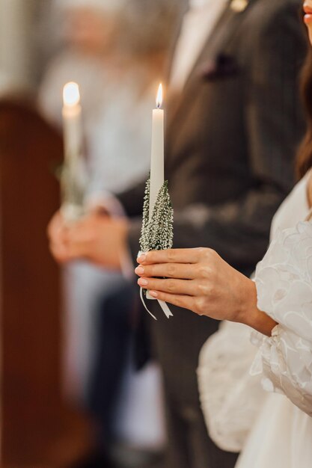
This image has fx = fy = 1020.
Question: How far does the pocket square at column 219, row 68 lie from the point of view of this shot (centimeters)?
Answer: Around 179.1 cm.

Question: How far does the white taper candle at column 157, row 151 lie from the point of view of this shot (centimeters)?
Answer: Around 119.1 cm.

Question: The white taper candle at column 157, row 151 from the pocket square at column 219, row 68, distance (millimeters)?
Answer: Around 640 mm.

